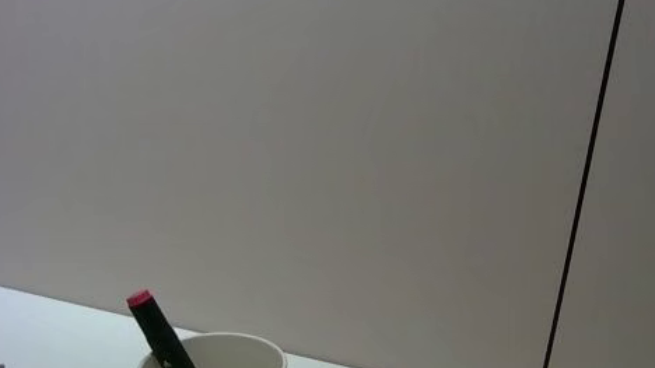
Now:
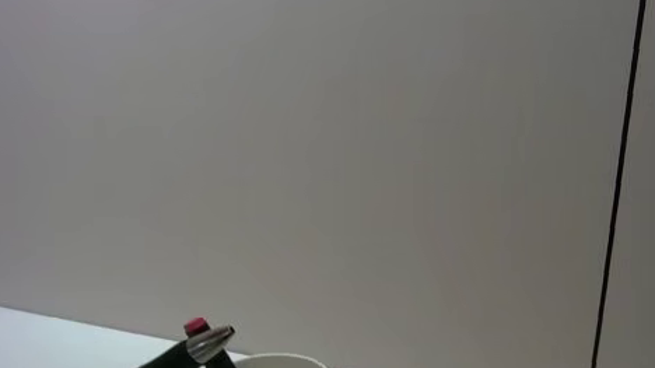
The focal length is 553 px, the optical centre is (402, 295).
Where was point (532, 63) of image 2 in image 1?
[507, 47]
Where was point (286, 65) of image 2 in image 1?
[247, 26]
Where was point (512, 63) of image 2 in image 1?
[487, 45]
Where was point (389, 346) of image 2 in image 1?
[343, 329]
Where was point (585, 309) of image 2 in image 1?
[544, 301]
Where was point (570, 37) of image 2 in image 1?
[547, 23]
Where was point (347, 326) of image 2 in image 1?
[300, 307]
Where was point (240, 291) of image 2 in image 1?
[185, 265]
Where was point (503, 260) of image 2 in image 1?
[465, 247]
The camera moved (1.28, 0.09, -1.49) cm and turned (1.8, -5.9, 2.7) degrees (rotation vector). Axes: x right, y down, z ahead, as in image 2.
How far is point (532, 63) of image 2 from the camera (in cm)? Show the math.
In image 1: (507, 47)
Lens distortion: small
Without the rotation = (507, 47) rotated by (-1.8, 5.9, -2.7) degrees = (554, 56)
Shift in x = 554 - 532 = 22 px
Pixels from centre = 554 - 402 = 152 px
Depth = (focal length × move right - pixels from centre × move ahead) / shift = (553 × 1.28 - 152 × (-1.49)) / 22 = (707.84 - (-226.48)) / 22 = 934.32 / 22 = 42.5 cm
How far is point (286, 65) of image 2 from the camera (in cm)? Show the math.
In image 1: (247, 26)
Lens distortion: small
Without the rotation = (247, 26) rotated by (-1.8, 5.9, -2.7) degrees = (297, 59)
Shift in x = 297 - 286 = 11 px
Pixels from centre = 297 - 402 = -105 px
Depth = (focal length × move right - pixels from centre × move ahead) / shift = (553 × 1.28 - (-105) × (-1.49)) / 11 = (707.84 - 156.45) / 11 = 551.39 / 11 = 50.1 cm
